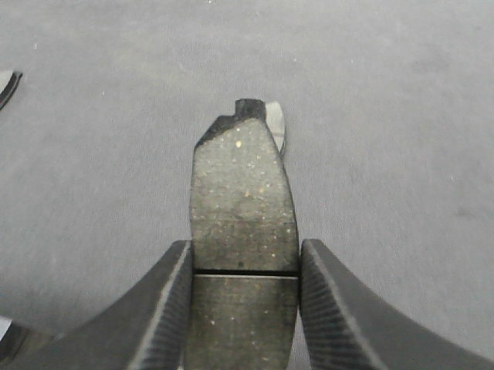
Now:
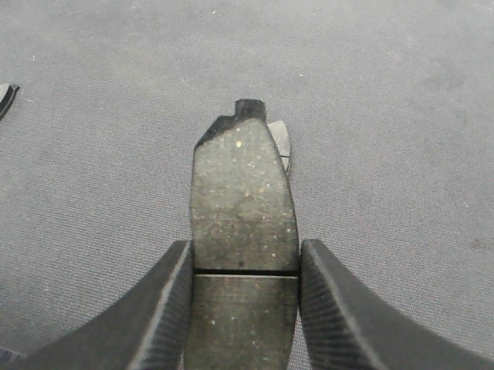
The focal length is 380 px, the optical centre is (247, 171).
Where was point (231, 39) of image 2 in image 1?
[227, 27]
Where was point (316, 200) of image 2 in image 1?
[310, 175]
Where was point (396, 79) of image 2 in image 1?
[386, 62]
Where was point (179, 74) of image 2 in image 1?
[177, 60]
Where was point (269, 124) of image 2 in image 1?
[265, 105]
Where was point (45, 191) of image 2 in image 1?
[50, 171]
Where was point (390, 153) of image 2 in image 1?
[381, 131]
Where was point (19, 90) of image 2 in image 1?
[22, 77]
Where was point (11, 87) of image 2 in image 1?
[14, 74]
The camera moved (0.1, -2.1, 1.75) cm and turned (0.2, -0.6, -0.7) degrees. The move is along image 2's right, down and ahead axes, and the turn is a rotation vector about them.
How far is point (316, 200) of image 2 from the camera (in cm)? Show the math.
Same point in image 1: (310, 175)
Lens distortion: small
Without the rotation = (310, 175) rotated by (-0.2, 0.6, 0.7) degrees = (314, 177)
Shift in y = 177 − 200 = -23 px
Pixels from centre = 177 − 171 = 6 px
Depth = (focal length × move down − pixels from centre × move ahead) / shift = (380 × (-2.1) − 6 × 1.75) / (-23) = (-798 − 10.5) / (-23) = -808.5 / (-23) = 35.2 cm
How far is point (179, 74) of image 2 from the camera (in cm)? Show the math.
Same point in image 1: (177, 60)
Lens distortion: small
Without the rotation = (177, 60) rotated by (-0.2, 0.6, 0.7) degrees = (183, 61)
Shift in y = 61 − 74 = -13 px
Pixels from centre = 61 − 171 = -110 px
Depth = (focal length × move down − pixels from centre × move ahead) / shift = (380 × (-2.1) − (-110) × 1.75) / (-13) = (-798 − (-192.5)) / (-13) = -605.5 / (-13) = 46.6 cm
